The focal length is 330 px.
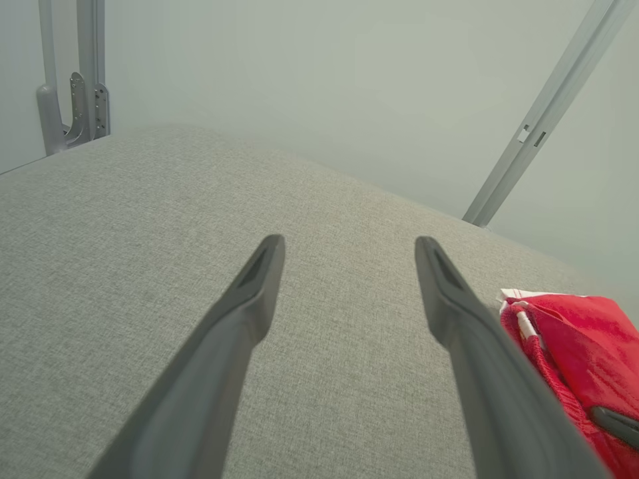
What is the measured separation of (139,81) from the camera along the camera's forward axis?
2.628ft

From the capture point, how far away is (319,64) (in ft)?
2.26

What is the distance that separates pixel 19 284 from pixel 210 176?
199 mm

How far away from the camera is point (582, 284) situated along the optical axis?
42.4 centimetres

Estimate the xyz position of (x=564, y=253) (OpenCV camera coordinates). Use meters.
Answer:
(0.642, 0.038, 0.798)

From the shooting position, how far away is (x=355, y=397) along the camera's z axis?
21.3 centimetres

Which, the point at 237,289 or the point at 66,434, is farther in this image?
the point at 66,434

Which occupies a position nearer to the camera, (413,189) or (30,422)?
(30,422)

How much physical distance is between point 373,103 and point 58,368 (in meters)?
0.70

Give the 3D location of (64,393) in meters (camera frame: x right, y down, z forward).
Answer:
(-0.137, 0.083, 0.180)

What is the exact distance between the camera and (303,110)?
750mm

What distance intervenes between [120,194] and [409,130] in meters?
0.60

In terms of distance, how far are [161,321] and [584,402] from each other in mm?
284

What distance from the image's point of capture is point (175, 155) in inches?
15.62

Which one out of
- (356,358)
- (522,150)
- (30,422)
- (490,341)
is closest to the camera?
(490,341)

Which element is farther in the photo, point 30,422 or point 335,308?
point 335,308

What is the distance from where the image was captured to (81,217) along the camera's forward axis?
274 millimetres

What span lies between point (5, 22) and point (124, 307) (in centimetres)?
71.0

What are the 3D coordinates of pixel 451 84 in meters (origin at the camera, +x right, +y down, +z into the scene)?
(0.279, -0.327, 0.651)

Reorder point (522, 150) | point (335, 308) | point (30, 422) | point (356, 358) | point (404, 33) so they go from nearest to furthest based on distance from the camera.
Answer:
point (30, 422), point (356, 358), point (335, 308), point (404, 33), point (522, 150)

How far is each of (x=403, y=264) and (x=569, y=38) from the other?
61.4 cm

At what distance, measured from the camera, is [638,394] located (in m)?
0.19

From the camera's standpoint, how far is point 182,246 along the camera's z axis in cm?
27.4
